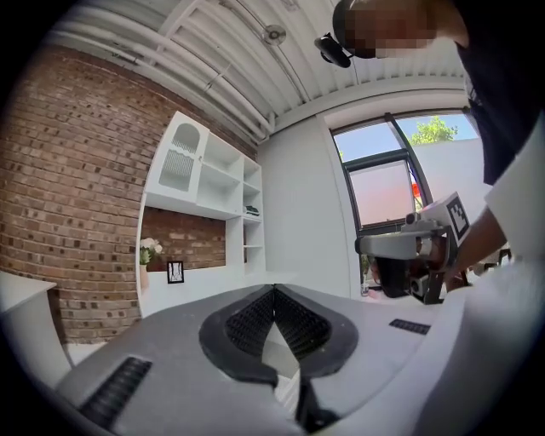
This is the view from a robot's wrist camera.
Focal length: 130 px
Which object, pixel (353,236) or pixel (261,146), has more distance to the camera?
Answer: pixel (261,146)
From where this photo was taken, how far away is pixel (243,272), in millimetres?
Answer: 990
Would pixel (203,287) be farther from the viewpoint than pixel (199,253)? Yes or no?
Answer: No
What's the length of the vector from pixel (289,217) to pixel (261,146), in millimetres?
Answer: 1389
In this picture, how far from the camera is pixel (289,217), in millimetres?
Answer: 1495
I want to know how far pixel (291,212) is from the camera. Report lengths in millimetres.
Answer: 1499
